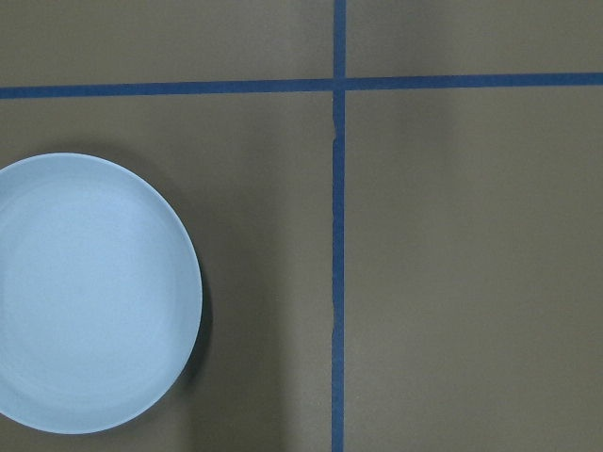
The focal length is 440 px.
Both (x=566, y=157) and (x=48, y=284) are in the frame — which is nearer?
(x=566, y=157)

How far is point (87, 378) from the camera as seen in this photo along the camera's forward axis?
373mm

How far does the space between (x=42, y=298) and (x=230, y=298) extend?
0.16 m

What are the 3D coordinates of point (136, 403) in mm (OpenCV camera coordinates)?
(-136, 146, 355)

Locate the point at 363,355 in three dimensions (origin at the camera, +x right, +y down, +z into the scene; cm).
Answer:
(5.0, 10.9, 36.2)

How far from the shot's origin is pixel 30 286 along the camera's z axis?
37.8 cm

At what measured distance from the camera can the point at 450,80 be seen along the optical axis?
354 millimetres

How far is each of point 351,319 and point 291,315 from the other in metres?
0.05

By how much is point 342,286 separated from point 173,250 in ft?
0.47

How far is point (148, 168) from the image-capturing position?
1.227 ft

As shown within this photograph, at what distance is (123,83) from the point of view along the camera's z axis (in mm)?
374

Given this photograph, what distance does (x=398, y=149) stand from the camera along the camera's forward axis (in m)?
0.36

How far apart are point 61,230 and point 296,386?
0.24 metres

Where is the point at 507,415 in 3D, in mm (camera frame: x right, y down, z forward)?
(167, 156, 354)

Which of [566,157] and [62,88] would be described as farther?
[62,88]

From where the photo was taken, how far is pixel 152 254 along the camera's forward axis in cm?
37.0

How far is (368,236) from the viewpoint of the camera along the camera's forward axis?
0.36 meters

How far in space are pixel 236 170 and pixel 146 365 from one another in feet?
0.59

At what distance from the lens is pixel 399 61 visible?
35.6 cm

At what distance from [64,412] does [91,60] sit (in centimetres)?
30.0
